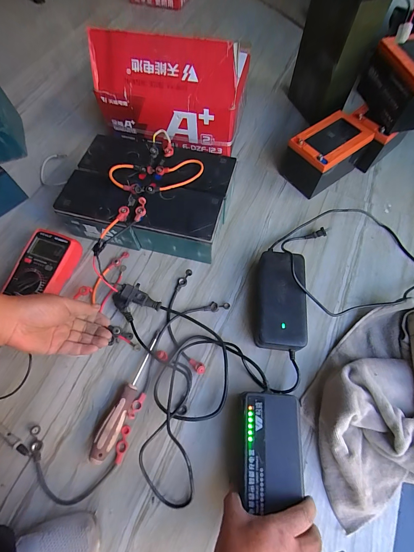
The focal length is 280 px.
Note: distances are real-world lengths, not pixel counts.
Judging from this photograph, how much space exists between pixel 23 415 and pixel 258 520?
0.378 m

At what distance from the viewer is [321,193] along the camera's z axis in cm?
61.6

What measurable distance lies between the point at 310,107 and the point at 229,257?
47.2 cm

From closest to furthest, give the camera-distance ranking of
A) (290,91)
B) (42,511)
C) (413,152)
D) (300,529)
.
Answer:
(300,529) < (42,511) < (413,152) < (290,91)

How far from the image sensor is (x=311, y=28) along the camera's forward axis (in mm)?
619

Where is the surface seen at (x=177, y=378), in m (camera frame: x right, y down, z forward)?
(-0.050, 0.172, 0.461)

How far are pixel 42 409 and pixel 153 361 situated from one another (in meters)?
0.190

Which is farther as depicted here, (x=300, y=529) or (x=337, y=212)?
(x=337, y=212)

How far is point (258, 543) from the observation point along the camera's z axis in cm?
29.4

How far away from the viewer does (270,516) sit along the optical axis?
0.320 metres

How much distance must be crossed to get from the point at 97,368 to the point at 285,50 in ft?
3.359

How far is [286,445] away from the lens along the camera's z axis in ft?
1.233

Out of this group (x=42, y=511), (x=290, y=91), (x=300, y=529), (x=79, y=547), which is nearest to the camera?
(x=300, y=529)

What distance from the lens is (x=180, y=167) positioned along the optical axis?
51.7 cm

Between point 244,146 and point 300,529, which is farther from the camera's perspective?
point 244,146

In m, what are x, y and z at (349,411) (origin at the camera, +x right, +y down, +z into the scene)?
(0.192, 0.183, 0.372)

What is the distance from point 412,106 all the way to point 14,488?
91.6 cm

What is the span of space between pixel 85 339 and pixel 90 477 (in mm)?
205

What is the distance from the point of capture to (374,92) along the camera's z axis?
0.581 metres

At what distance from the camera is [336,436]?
1.240 ft

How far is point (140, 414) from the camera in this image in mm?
436

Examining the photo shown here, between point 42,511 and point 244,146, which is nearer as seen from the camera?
point 42,511

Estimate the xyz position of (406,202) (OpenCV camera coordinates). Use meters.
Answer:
(0.441, -0.162, 0.608)
